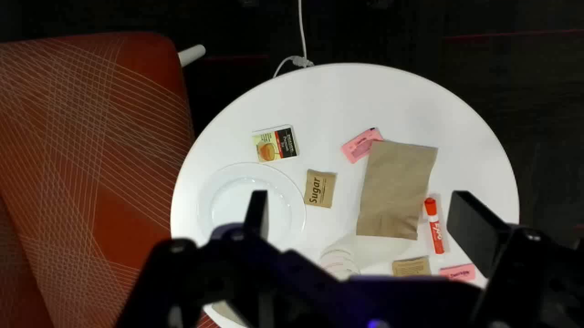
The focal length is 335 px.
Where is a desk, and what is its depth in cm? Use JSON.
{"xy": [338, 103], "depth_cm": 51.0}
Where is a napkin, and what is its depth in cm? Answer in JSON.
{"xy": [397, 186], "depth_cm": 54.5}
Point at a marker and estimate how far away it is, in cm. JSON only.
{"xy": [434, 226], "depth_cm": 56.5}
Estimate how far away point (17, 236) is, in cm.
93.6
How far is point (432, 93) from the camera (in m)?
0.501
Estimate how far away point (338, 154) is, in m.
0.535
